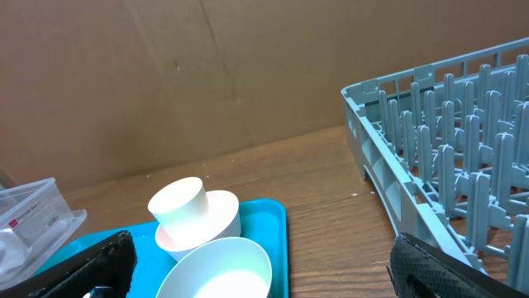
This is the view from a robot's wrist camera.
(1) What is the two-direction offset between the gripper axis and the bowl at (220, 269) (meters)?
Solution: To center the bowl at (220, 269) on the tool axis, the gripper moves 0.050 meters left and 0.188 meters down.
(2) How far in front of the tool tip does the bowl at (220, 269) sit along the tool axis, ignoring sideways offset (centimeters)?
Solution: Measured along the approach axis, the fingertips are short of the bowl at (220, 269) by 15.4 centimeters.
